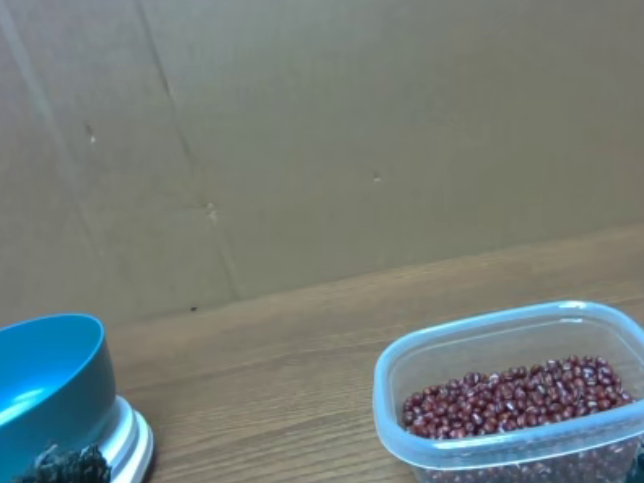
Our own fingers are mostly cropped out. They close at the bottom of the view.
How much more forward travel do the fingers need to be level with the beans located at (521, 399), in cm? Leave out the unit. 18.6
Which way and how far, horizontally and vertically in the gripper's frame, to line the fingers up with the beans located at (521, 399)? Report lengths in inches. 3.5 right and 4.8 down
